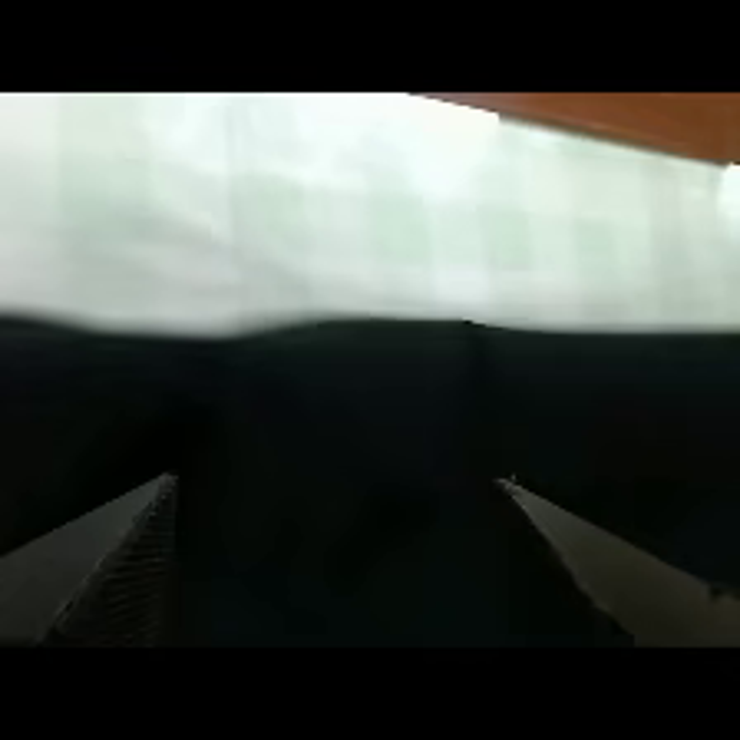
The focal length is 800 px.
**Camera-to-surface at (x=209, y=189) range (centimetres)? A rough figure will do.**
Its depth is about 35 centimetres.

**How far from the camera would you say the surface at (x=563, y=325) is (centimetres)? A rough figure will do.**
I'd say 46 centimetres.

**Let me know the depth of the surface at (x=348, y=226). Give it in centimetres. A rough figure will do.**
The surface at (x=348, y=226) sits about 39 centimetres away.

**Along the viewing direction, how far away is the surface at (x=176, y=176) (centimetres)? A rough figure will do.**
I'd say 35 centimetres.

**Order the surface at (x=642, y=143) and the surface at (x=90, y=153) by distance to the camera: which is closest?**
The surface at (x=90, y=153) is closer.

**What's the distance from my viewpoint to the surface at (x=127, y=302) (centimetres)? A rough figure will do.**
Somewhere near 33 centimetres.

